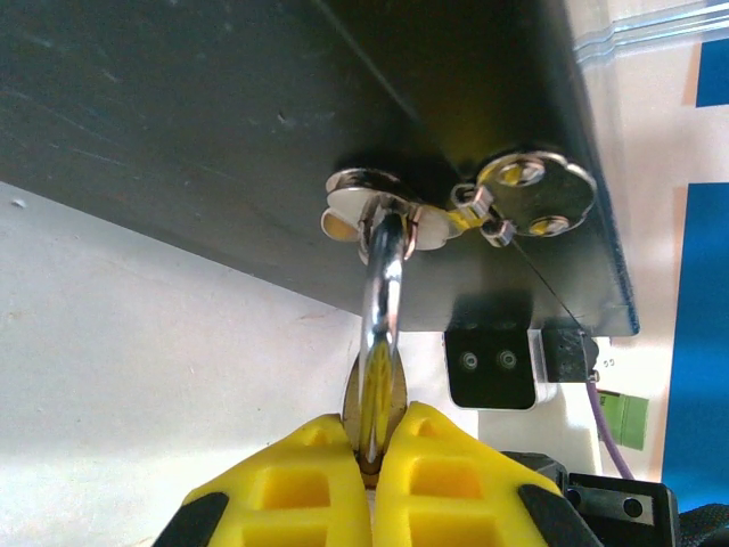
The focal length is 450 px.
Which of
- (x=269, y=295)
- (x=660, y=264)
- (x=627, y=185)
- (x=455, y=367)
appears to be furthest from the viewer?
(x=627, y=185)

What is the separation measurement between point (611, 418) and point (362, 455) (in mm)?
430

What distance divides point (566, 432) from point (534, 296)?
8.3 centimetres

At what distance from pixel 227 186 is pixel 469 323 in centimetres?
12.4

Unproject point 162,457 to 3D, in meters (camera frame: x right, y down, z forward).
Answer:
(-0.060, 0.055, 0.131)

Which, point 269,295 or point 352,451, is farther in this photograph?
point 269,295

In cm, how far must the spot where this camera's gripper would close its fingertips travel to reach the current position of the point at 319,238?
4.4

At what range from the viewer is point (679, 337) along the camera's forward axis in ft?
1.87

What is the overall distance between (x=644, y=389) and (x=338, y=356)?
21.50 inches

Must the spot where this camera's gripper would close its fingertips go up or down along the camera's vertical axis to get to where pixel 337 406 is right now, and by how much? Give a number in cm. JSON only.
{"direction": "down", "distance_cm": 2.5}

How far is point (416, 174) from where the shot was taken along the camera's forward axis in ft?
0.22

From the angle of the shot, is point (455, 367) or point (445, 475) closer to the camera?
point (445, 475)

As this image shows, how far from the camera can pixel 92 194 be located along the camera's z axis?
9.1 cm

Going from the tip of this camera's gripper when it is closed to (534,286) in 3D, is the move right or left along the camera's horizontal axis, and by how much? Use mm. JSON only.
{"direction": "right", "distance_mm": 45}

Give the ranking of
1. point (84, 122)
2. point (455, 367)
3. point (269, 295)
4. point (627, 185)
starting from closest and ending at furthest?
point (84, 122) → point (269, 295) → point (455, 367) → point (627, 185)

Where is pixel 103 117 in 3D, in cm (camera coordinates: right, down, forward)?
(-3.8, -2.2, 6.4)

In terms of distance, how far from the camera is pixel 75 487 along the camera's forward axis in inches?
4.41

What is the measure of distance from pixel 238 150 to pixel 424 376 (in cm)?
22.4

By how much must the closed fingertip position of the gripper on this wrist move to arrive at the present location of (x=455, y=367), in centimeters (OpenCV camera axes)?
(3.8, 0.8, 10.6)

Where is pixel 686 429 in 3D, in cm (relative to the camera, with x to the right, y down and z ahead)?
(39.5, 19.5, 54.6)

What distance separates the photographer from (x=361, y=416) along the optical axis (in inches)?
2.96

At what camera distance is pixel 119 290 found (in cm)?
11.8

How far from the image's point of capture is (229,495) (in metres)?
0.06

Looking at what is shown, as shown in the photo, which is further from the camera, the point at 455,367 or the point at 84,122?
the point at 455,367

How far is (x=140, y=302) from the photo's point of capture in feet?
0.40

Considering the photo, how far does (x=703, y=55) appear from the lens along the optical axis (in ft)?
2.04

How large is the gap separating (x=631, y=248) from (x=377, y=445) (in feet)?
2.17
